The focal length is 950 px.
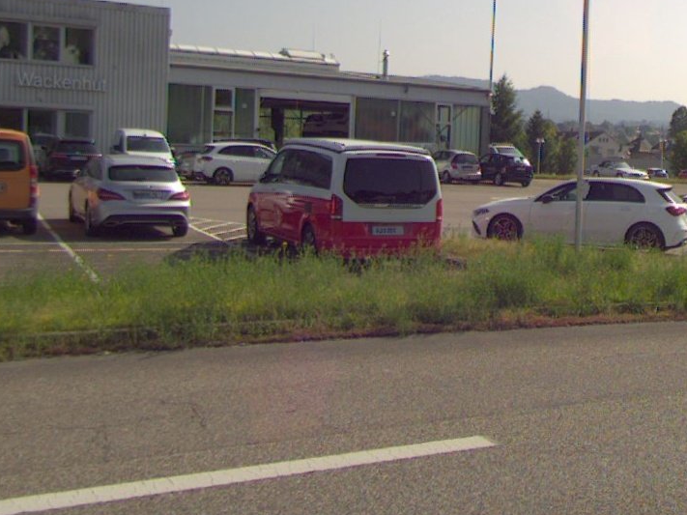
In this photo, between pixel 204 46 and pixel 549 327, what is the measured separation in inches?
1842

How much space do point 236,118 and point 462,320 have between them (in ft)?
122

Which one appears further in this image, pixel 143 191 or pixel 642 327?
pixel 143 191

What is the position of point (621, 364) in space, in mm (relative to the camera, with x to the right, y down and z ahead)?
(2349, 883, 7868)

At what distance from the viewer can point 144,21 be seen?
3919 cm

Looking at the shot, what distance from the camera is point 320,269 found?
10.8 m

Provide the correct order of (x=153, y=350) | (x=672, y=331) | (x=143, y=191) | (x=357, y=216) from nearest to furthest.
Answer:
(x=153, y=350), (x=672, y=331), (x=357, y=216), (x=143, y=191)

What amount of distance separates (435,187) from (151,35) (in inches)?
1077

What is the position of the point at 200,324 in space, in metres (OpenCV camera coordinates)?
(-1.29, 0.58, 9.32)

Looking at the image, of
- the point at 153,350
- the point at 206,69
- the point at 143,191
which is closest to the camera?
the point at 153,350

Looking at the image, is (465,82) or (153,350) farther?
(465,82)

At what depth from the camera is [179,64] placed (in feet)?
147

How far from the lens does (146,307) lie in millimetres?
9432

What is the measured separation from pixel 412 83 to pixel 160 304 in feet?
134

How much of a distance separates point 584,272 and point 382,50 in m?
39.6

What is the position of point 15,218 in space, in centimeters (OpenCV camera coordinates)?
(-581, -71, 1838)

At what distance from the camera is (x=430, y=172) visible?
14562 millimetres

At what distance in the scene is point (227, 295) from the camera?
992cm

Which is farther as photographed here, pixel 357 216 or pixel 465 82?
pixel 465 82

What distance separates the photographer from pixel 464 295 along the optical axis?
10.3m

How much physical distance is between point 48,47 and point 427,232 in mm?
31217

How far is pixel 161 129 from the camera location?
4002 cm

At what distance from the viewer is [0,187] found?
17598 mm
